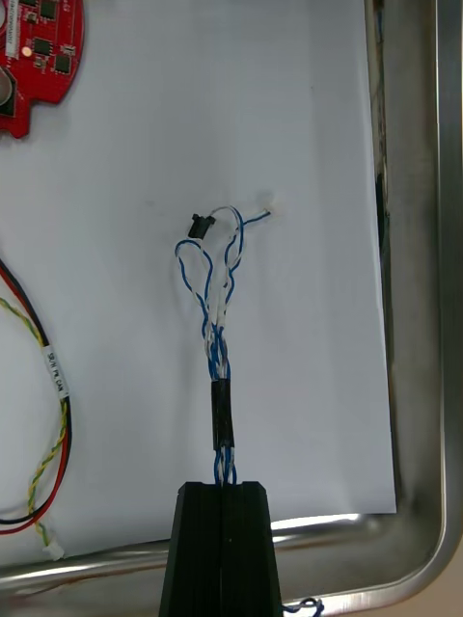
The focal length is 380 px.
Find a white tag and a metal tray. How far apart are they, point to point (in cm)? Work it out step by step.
White tag: pixel (52, 362), depth ≈ 16.7 cm
Metal tray: pixel (423, 257), depth ≈ 15.4 cm
Difference across the image ≈ 16.3 cm
Depth difference = 16.7 − 15.4 = 1.3 cm
Total distance = √(difference across the image² + depth difference²) = √(16.3² + 1.3²) = 16.4 cm
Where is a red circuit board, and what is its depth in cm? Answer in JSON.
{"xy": [39, 50], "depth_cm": 14.6}
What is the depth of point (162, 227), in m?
0.162
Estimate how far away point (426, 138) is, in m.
0.143
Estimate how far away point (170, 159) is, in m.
0.159
